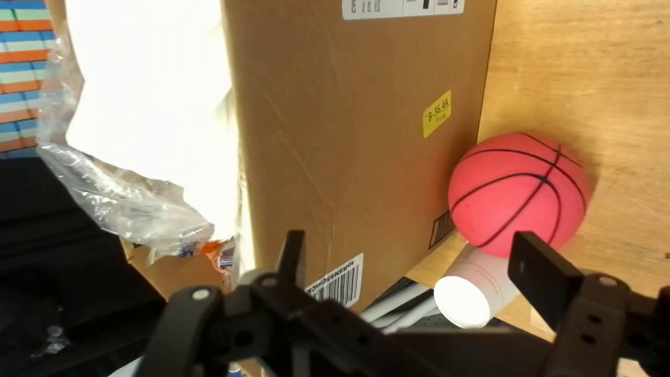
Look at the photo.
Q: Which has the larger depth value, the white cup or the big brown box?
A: white cup
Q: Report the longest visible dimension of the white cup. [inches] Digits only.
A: 3.4
